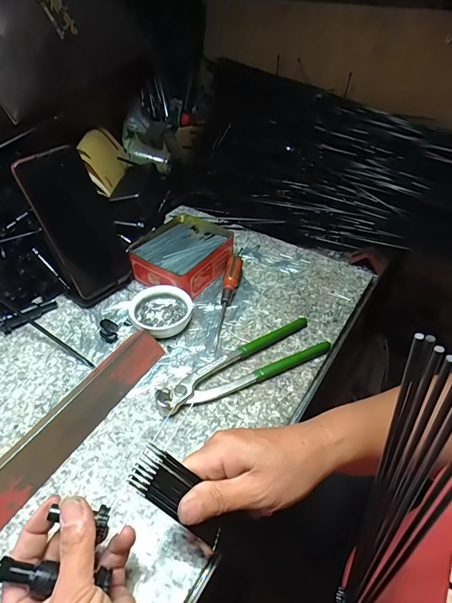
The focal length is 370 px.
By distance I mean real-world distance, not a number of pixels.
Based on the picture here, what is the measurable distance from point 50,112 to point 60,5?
14.0 centimetres

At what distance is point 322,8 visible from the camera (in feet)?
1.966

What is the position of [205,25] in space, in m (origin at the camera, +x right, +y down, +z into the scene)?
(-0.045, -0.599, 0.797)

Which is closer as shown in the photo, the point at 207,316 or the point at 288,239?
the point at 207,316

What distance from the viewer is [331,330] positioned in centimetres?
45.1

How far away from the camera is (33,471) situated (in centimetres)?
31.1

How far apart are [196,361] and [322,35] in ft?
1.902

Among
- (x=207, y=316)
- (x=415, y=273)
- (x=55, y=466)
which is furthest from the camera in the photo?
(x=415, y=273)

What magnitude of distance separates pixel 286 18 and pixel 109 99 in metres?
0.373

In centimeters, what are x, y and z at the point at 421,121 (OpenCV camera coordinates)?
(34.2, -31.4, 64.3)

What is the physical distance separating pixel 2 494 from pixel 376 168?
645 millimetres

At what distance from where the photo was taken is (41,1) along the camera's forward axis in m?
0.495

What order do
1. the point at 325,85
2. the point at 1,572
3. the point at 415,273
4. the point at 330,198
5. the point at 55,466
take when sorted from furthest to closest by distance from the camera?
the point at 415,273
the point at 325,85
the point at 330,198
the point at 55,466
the point at 1,572

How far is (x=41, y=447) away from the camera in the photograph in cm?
32.0

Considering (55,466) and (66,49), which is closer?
(55,466)

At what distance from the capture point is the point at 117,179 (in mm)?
619

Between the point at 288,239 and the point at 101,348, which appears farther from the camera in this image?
the point at 288,239

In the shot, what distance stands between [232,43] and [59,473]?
917 mm

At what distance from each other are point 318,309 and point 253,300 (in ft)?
0.281

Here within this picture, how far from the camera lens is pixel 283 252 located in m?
0.571

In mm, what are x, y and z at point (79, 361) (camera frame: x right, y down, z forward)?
(-163, 66, 409)

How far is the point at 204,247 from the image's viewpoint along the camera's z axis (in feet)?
1.672

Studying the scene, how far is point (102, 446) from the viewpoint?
338 mm
